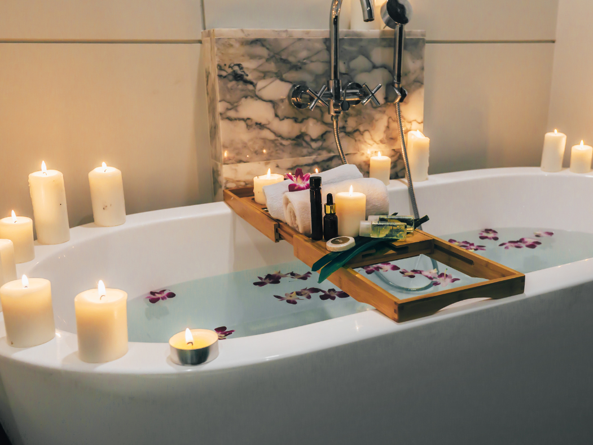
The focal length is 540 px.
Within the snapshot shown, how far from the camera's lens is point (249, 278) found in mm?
1654

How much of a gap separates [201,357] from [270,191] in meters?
0.69

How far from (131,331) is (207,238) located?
39 cm

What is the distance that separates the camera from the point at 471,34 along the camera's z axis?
82.2 inches

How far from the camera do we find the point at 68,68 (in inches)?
61.3

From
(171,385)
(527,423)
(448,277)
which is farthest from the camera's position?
(448,277)

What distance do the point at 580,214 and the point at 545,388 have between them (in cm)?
114

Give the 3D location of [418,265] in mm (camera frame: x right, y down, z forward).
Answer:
(377, 132, 1645)

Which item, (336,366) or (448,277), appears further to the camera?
(448,277)

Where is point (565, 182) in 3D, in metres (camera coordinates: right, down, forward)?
(1.01, -0.15, 1.98)

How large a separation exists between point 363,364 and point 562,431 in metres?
0.54

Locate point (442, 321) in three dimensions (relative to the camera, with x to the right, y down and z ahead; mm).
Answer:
(249, 169, 910)

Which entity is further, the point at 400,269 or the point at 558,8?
the point at 558,8

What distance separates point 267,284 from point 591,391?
2.94 feet

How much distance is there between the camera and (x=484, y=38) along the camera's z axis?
211 centimetres

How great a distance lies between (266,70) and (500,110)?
3.60ft

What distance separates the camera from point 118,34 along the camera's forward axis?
1.59 metres

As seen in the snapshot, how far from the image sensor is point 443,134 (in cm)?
214

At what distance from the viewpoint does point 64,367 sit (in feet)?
2.76

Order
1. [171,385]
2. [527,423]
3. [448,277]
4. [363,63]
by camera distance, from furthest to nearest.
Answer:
[363,63]
[448,277]
[527,423]
[171,385]

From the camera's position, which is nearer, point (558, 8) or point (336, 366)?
point (336, 366)

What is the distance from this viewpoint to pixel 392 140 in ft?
6.44

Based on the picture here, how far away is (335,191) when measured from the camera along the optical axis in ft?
4.35
